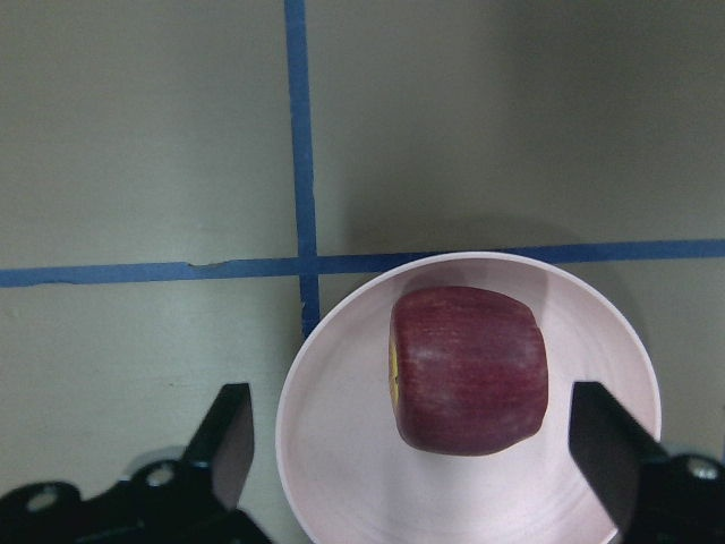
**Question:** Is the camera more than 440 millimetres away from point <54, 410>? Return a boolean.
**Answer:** False

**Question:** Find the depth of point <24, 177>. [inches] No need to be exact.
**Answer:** 10 inches

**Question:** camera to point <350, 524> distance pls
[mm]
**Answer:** 297 millimetres

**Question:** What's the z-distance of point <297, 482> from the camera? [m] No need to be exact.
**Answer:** 0.28 metres

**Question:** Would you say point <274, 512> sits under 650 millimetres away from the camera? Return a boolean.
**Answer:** True

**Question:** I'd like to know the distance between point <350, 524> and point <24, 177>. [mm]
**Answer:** 251 millimetres

